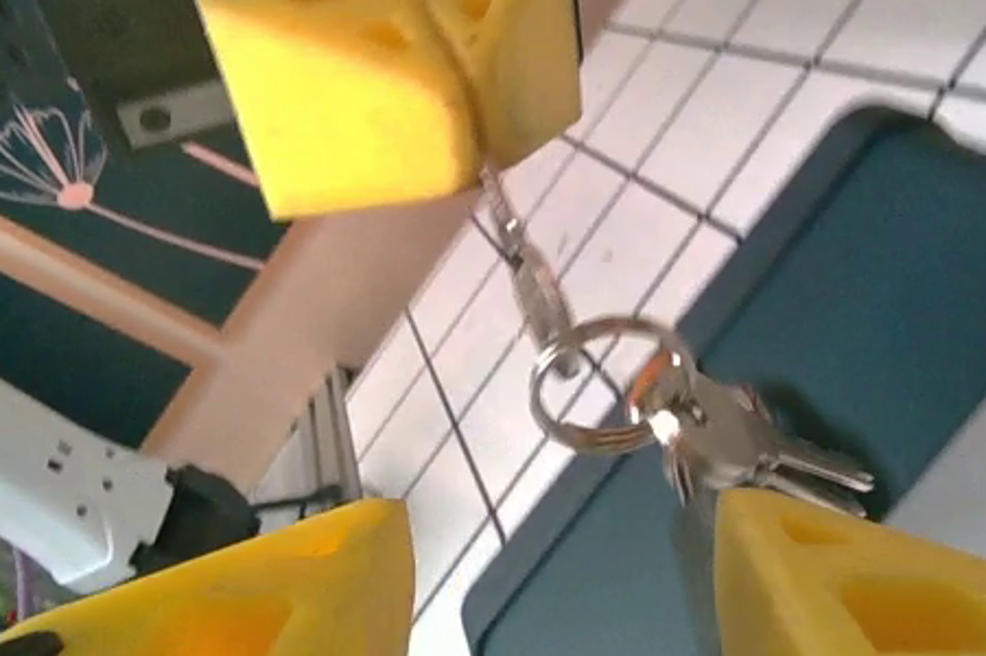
Along the gripper's pointing direction, the key at (768, 458) lies ahead of the fingertips by 0.049 meters.
With respect to the gripper tips, the lateral displacement of the key at (768, 458) is 0.038 meters right.
